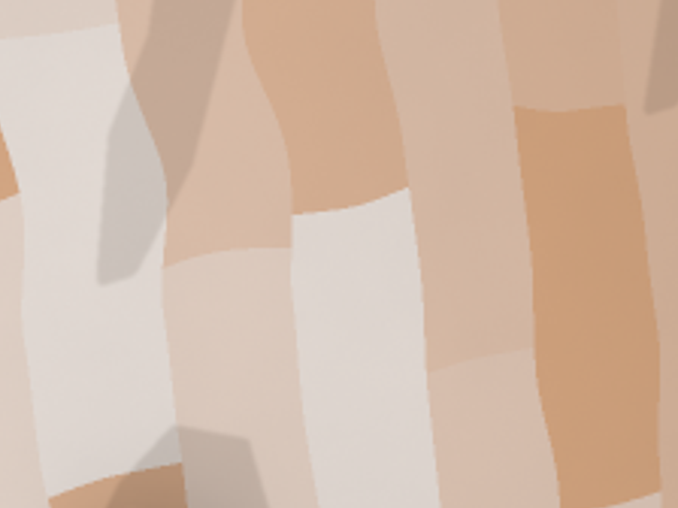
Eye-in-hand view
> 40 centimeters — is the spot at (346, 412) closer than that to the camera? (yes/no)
Yes.
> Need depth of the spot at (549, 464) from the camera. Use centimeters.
21.1 centimeters.
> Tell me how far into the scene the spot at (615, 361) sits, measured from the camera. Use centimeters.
Roughly 21.3 centimeters from the viewpoint.
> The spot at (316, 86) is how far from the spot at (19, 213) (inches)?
My estimate is 2.3 inches.
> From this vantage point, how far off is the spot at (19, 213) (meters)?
Estimated at 0.176 meters.
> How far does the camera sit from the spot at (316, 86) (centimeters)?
About 19.0 centimeters from the camera.
